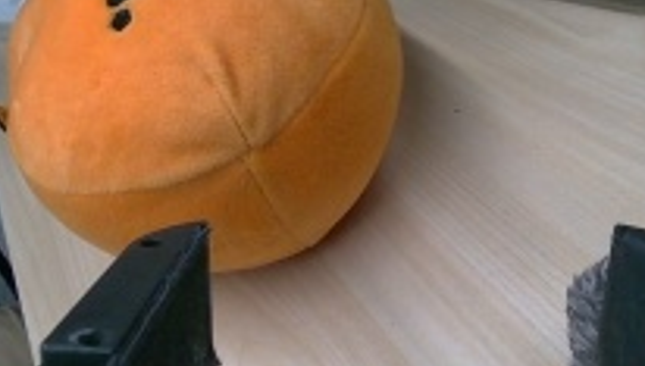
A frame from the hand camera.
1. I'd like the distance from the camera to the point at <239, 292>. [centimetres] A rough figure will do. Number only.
23
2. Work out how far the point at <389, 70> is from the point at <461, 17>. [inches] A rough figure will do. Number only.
4
